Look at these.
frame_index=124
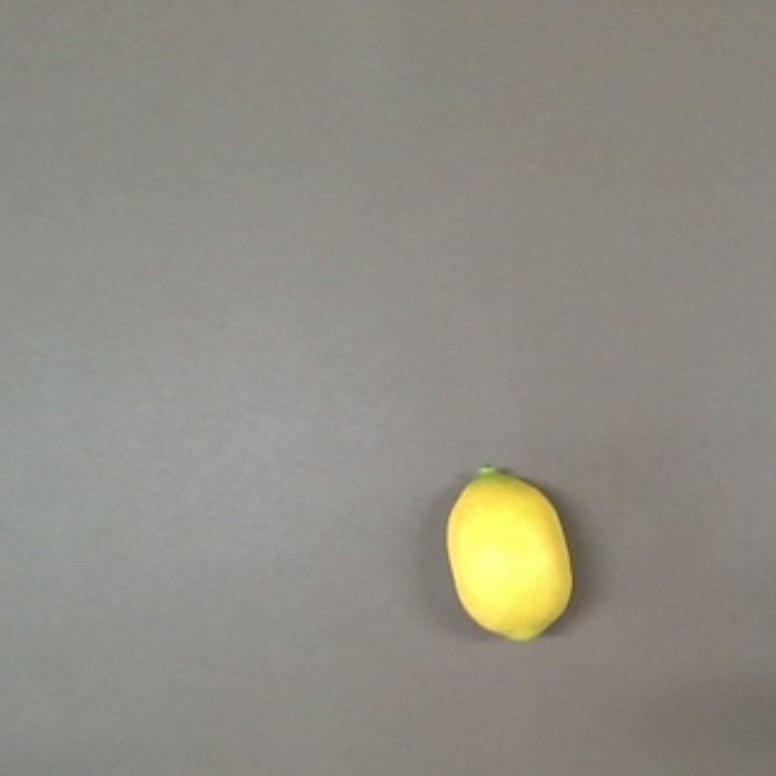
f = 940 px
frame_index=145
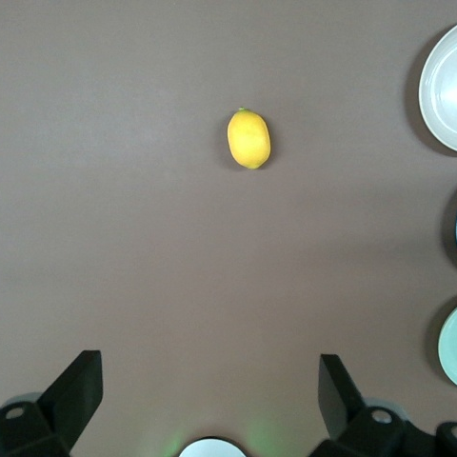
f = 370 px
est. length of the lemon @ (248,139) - 9.0 centimetres.
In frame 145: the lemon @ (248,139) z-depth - 53.4 centimetres.
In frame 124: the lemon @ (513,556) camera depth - 46.8 centimetres.
